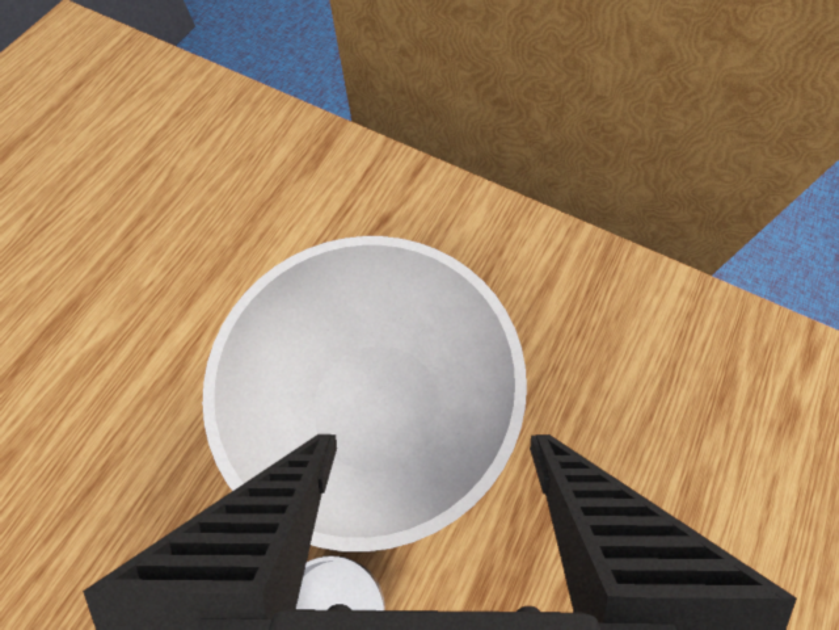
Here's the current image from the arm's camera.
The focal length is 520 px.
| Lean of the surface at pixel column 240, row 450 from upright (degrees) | 10 degrees |
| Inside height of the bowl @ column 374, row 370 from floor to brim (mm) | 60 mm |
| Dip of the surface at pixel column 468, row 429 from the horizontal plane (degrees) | 48 degrees |
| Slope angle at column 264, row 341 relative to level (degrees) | 68 degrees |
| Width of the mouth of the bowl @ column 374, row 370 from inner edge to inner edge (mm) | 132 mm |
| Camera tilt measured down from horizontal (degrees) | 67 degrees |
